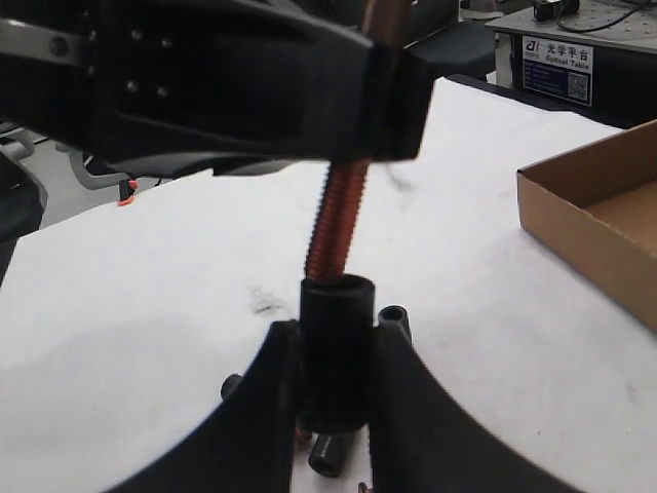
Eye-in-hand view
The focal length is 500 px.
The camera is separated from point 139,451 by 299 millimetres.
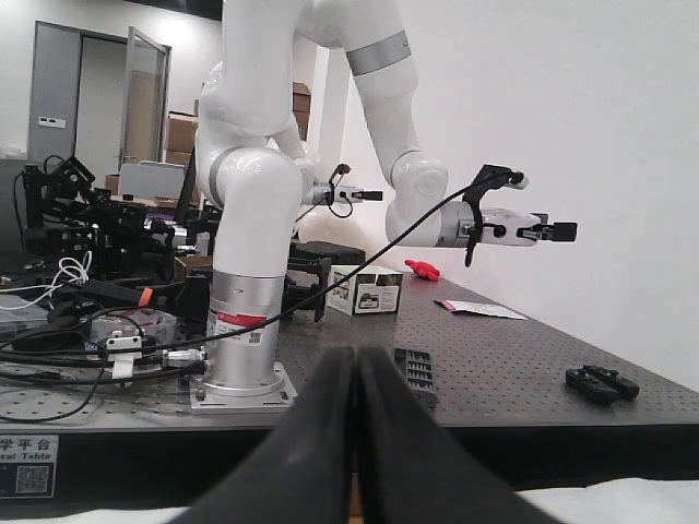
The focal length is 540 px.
The camera is separated from point 422,431 by 82 millimetres.
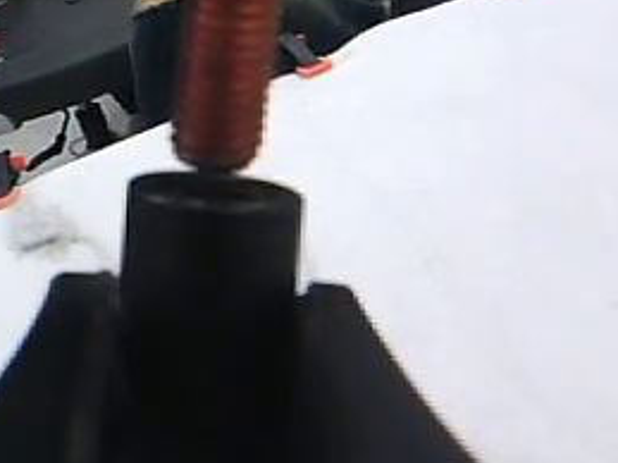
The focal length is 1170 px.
The camera is separated from point 204,378 by 107 millimetres.
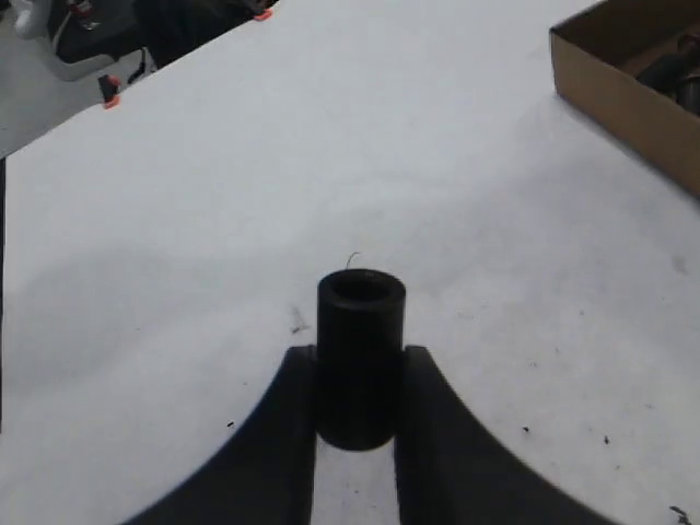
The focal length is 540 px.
The camera is separated from point 257,471 by 70 millimetres.
